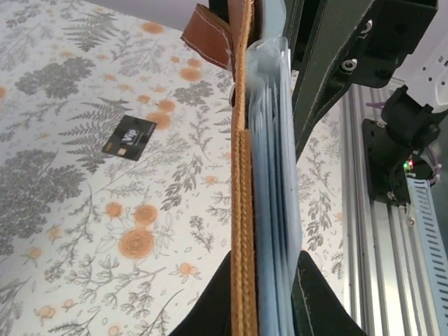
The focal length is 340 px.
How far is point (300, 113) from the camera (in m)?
0.112
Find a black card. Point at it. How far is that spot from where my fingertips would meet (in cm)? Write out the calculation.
Where the fingertips would meet: pixel (269, 270), depth ≈ 9.5 cm
Black card: pixel (124, 145), depth ≈ 49.4 cm
Forward = object depth - fingertip depth = 49.4 - 9.5 = 39.9 cm
Right of the fingertips ≈ -20.5 cm
Down from the fingertips ≈ -3.8 cm
Distance = √(forward² + right² + down²) = √(39.9² + (-20.5)² + (-3.8)²) = 45.0 cm
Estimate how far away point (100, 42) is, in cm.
64.7
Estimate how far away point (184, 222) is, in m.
0.435
